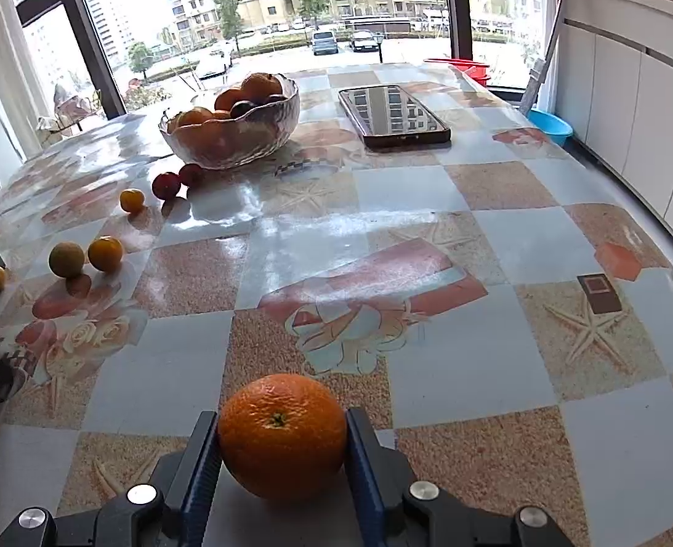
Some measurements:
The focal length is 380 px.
orange pixel: (282, 437)
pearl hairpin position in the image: no pearl hairpin in view
sensor-to-point (536, 269) distance: 17.4cm
distance camera to point (492, 81): 171.6cm
